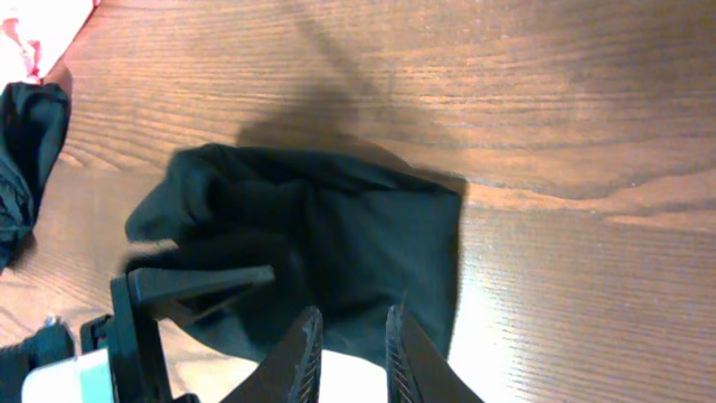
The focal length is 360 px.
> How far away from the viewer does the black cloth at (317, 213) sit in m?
Around 0.325 m.
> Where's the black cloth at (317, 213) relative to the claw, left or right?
Confirmed: left.
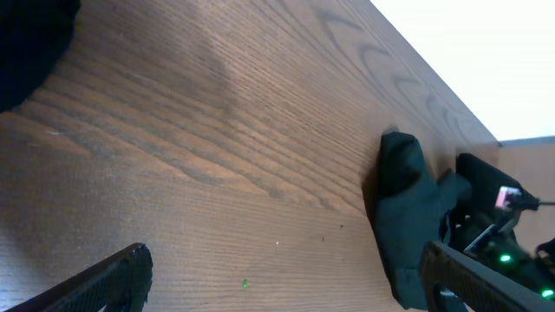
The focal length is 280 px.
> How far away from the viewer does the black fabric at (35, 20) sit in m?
Around 0.164 m.
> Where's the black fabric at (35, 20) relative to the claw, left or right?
Confirmed: left.
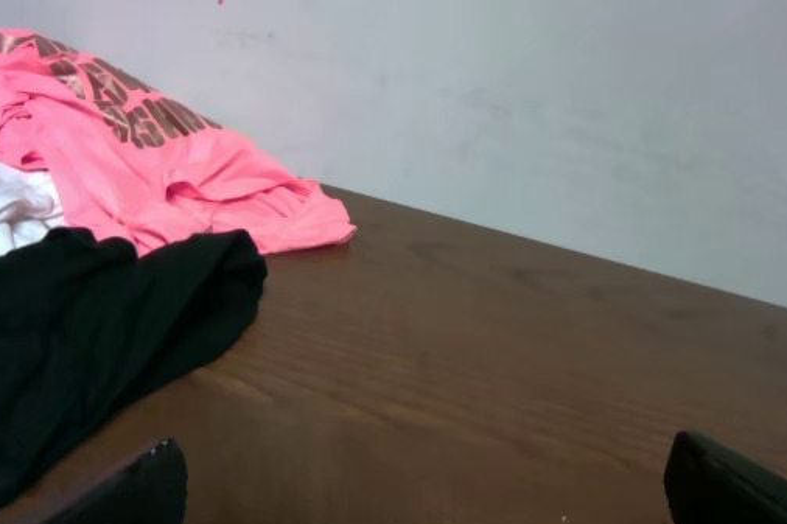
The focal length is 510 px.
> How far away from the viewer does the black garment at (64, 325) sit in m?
Around 0.255 m.
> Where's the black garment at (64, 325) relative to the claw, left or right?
Confirmed: left.
